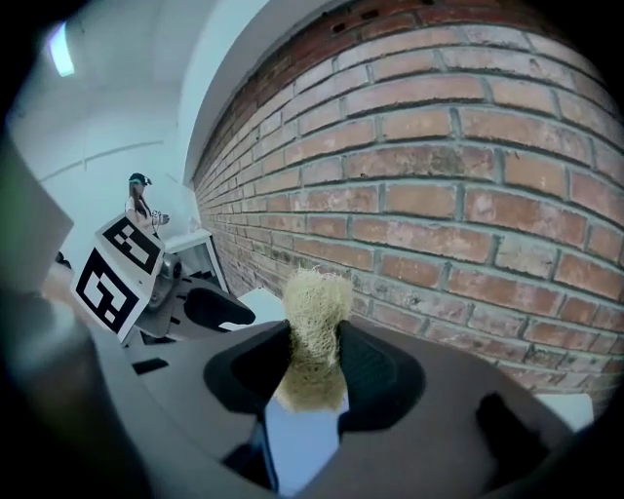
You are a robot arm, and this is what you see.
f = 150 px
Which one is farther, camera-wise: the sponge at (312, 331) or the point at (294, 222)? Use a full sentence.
Between the sponge at (312, 331) and the point at (294, 222), the greater distance from the camera belongs to the point at (294, 222).
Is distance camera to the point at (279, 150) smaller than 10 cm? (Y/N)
N
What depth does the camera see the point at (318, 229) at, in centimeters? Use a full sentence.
The point at (318, 229) sits 35 cm from the camera.
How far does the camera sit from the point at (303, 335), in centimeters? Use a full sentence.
Relative to the camera, the point at (303, 335) sits at a depth of 10 cm.
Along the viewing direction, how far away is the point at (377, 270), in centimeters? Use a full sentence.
The depth of the point at (377, 270) is 27 cm.
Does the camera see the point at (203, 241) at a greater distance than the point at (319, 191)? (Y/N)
Y
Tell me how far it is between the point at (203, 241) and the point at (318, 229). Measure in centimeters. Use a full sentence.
The estimated distance from the point at (318, 229) to the point at (203, 241) is 146 cm.
